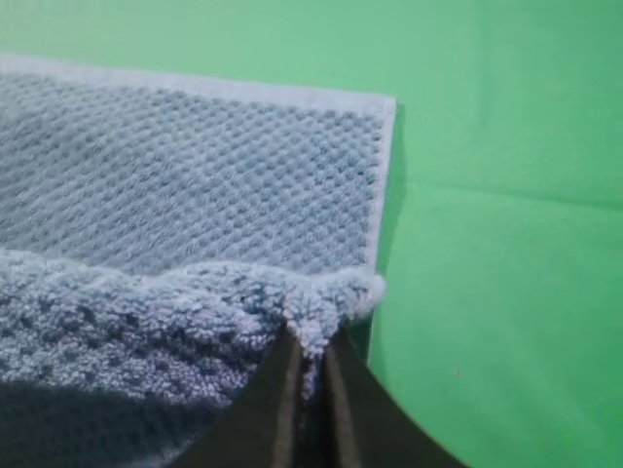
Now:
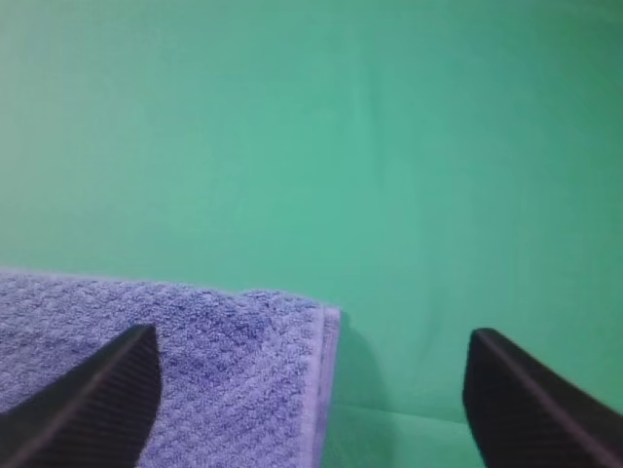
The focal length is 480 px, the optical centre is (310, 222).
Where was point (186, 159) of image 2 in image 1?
out of view
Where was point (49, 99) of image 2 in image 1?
out of view
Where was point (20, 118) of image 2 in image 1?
out of view
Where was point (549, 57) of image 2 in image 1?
out of view
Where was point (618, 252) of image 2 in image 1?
out of view
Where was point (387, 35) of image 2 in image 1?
out of view
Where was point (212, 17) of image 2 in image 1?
out of view
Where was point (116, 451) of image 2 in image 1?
on the gripper
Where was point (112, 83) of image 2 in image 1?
out of view
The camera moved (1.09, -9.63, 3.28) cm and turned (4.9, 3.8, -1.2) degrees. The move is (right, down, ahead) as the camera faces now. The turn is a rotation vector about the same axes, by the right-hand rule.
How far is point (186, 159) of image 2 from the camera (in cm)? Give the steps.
In image 1: out of view, so can't triangulate
Depth by eye ≈ 31.2 cm
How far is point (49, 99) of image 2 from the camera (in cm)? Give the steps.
In image 1: out of view, so can't triangulate
Depth by eye ≈ 32.1 cm
